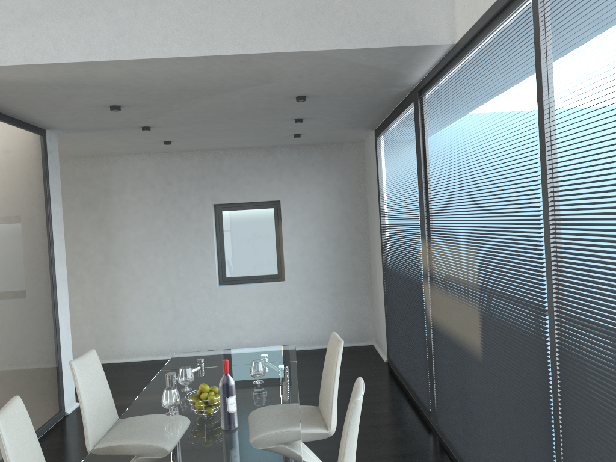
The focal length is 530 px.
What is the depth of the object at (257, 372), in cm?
324.6
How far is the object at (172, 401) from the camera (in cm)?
278.5
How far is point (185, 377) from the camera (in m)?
3.134
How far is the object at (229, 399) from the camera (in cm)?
254.0
